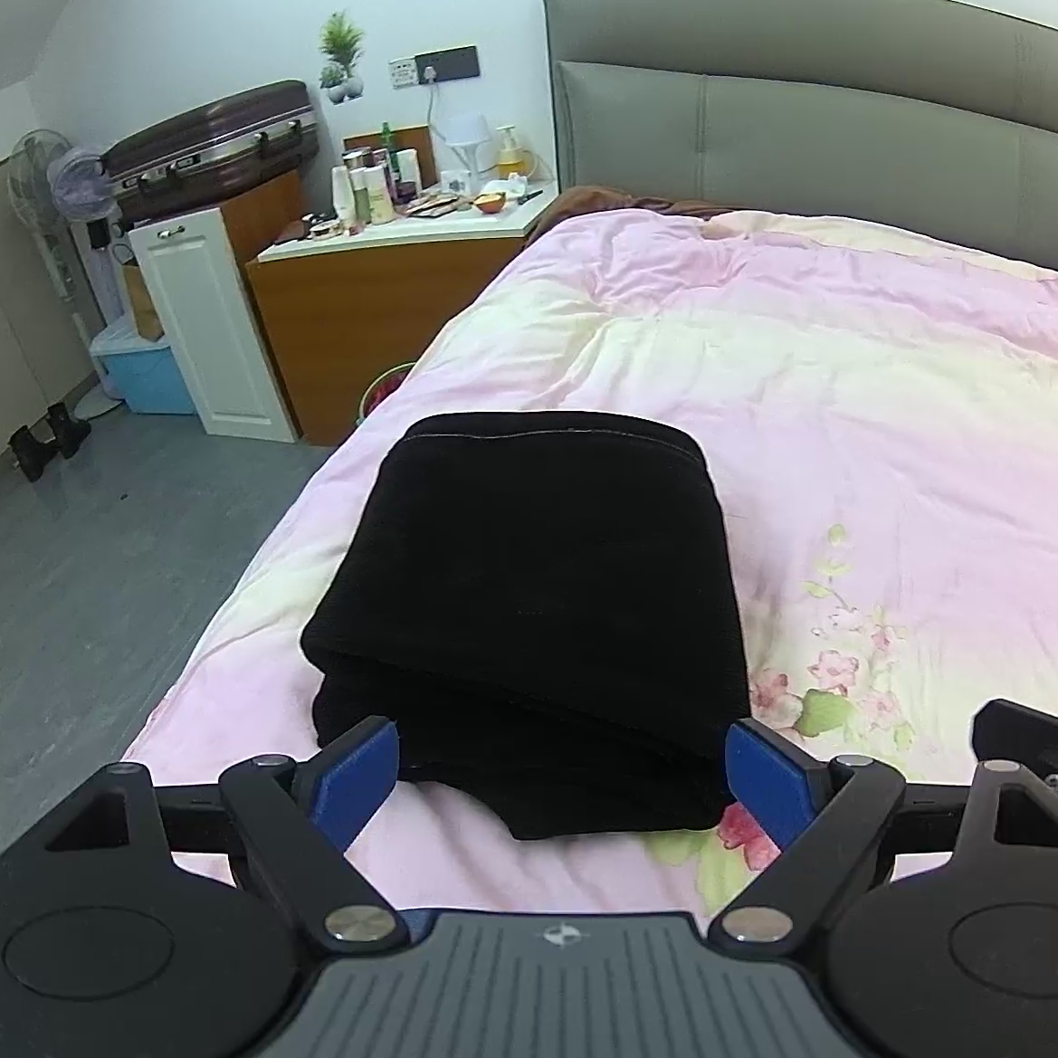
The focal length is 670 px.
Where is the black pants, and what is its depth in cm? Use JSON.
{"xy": [531, 596], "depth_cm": 33.9}
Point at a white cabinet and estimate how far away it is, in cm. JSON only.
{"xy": [214, 325], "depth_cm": 165.4}
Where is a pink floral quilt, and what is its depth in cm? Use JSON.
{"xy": [966, 433], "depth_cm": 53.8}
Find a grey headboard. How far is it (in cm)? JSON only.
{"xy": [875, 135], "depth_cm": 94.8}
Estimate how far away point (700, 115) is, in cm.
107.1
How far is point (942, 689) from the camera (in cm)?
35.1
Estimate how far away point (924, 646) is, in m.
0.38
